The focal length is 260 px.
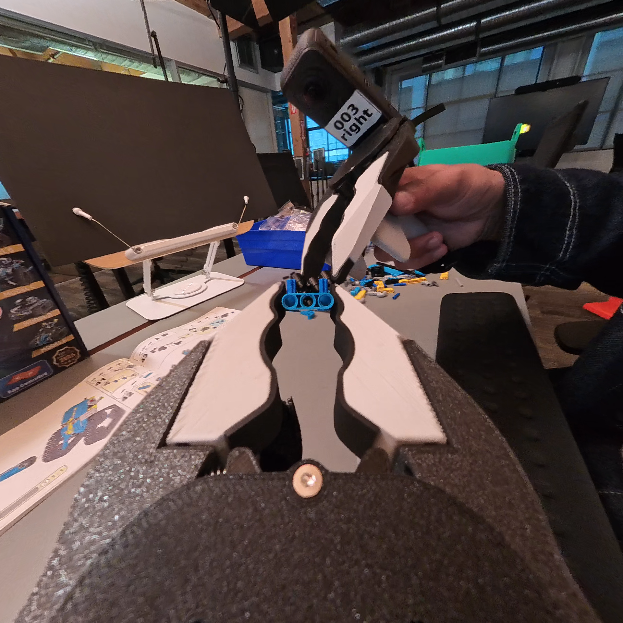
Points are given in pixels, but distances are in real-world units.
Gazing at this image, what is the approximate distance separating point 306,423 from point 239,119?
0.664 metres

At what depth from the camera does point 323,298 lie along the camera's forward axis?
121 mm

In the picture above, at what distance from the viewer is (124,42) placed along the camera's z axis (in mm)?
3100

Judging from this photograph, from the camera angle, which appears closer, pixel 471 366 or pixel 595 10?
pixel 471 366

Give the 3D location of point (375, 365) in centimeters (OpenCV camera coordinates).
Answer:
(2.0, 1.7, 8.3)

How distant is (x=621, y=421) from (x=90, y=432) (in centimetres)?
52.6

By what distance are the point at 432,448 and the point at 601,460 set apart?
12.43 inches

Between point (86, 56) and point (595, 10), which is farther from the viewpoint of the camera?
point (595, 10)

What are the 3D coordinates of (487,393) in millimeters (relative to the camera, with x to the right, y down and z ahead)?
(164, 77, 244)

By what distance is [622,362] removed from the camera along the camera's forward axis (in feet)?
0.726

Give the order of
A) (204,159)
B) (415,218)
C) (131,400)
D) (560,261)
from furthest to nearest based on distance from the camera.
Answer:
(204,159) → (131,400) → (560,261) → (415,218)

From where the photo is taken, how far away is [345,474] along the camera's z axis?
5.3cm

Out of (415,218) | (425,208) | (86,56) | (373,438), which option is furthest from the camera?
(86,56)

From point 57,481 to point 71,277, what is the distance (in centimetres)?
399.8

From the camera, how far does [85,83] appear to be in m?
0.414

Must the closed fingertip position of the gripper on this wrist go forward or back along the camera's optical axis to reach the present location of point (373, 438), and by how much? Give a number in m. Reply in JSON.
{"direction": "back", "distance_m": 0.085}

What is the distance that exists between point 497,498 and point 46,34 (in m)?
4.825

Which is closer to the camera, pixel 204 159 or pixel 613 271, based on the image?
pixel 613 271

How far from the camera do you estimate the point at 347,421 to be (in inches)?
2.85

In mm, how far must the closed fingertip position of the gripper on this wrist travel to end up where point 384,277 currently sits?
442

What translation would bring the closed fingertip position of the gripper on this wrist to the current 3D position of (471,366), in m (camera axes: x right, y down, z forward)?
(0.171, 0.073, 0.127)

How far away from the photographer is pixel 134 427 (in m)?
0.065

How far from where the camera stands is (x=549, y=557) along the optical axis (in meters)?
0.045

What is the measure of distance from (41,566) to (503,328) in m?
0.479

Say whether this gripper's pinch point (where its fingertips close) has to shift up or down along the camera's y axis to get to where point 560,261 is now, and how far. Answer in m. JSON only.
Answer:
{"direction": "up", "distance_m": 0.034}

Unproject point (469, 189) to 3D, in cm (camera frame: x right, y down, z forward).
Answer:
(12.9, -10.0, 21.4)

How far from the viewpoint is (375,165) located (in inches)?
7.13
